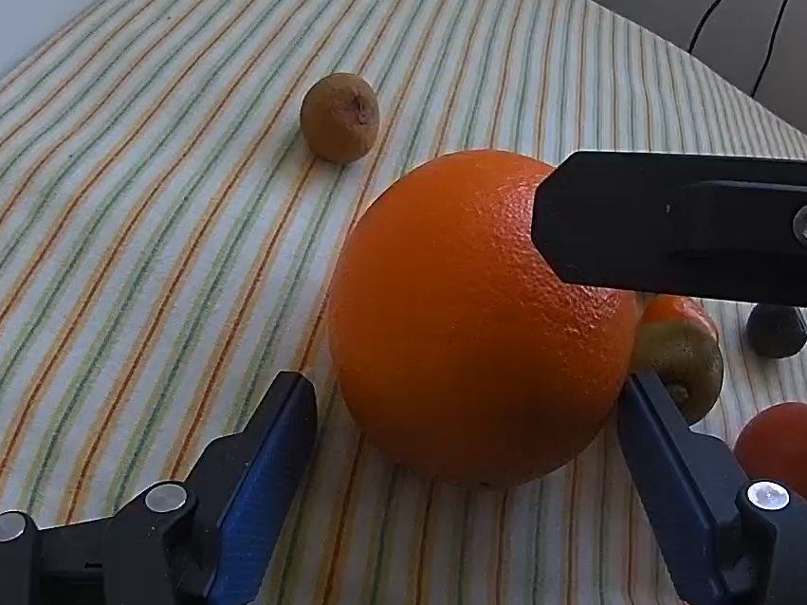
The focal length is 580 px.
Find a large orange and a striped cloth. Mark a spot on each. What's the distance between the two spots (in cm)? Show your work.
Large orange: at (480, 368), depth: about 9.6 cm
Striped cloth: at (80, 290), depth: about 11.5 cm
Difference in the image plane: about 9.5 cm
Depth difference = 11.5 - 9.6 = 1.9 cm
Straight-line distance = sqrt(difference in the image plane^2 + depth difference^2) = sqrt(9.5^2 + 1.9^2) = 9.7 cm
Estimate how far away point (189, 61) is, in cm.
17.6
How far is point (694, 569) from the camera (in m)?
0.066
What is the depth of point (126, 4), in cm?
18.1
